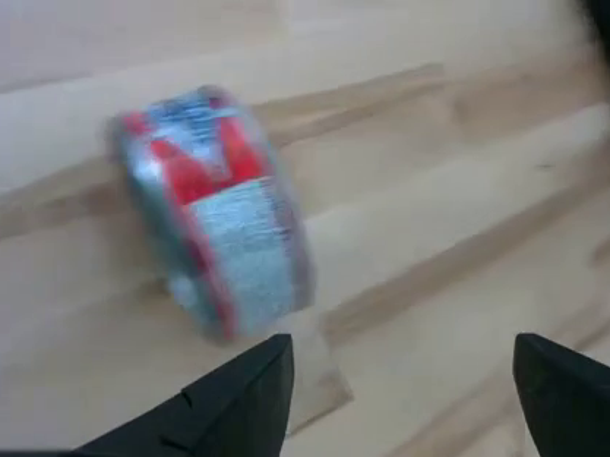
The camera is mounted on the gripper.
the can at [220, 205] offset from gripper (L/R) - left by 5.0 cm
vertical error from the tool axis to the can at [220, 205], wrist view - up by 2.7 cm
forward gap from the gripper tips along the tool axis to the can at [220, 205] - 3.1 cm
